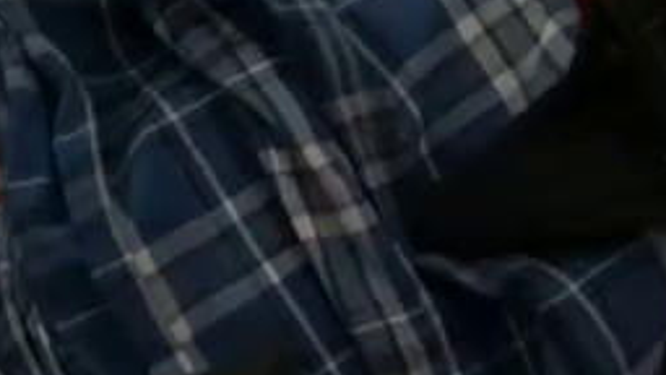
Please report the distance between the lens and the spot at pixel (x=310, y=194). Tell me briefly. The camera is 0.194 m from the spot at pixel (x=310, y=194).
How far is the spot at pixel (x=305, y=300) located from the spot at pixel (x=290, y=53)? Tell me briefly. My estimate is 0.057 m.
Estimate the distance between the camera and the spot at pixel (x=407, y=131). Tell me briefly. Maybe 0.197 m.
